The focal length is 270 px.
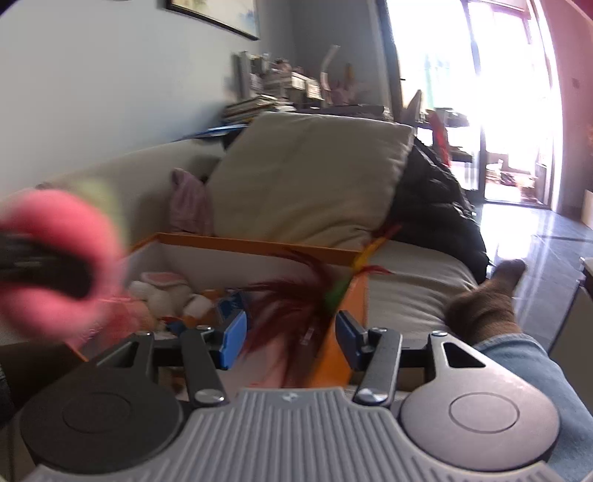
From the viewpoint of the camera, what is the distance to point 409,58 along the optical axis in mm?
1767

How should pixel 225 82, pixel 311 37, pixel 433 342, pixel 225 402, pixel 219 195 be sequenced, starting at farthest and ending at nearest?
pixel 311 37 → pixel 225 82 → pixel 219 195 → pixel 433 342 → pixel 225 402

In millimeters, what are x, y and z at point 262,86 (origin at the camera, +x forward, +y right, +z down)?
(1369, -166, -912)

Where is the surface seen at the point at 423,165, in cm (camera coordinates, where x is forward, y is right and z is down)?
(58.2, 30.9, -19.4)

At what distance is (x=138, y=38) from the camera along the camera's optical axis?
68.2cm

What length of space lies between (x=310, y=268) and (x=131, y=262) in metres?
0.238

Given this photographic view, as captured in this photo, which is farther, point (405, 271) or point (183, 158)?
point (183, 158)

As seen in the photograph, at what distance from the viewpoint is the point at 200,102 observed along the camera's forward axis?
1.050 m

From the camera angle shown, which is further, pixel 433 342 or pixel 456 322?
pixel 456 322

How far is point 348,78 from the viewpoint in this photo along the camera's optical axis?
189.0 centimetres

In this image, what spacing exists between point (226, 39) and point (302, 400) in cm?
160.3

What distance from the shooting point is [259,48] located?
55.31 inches

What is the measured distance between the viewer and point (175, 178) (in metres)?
0.595

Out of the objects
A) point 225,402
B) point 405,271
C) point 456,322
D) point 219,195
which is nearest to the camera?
point 225,402

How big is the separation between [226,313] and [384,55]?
2346 millimetres

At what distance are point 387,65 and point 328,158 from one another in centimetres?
194.6

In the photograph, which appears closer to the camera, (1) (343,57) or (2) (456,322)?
(2) (456,322)

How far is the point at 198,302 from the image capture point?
0.975 feet

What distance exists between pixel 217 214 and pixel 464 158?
191.3 centimetres

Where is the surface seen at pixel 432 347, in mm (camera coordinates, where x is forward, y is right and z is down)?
(73, 43, 30)

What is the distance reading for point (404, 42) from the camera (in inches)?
67.55

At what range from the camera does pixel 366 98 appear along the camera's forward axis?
1.942 meters

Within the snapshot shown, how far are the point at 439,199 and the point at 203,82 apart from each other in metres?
1.088
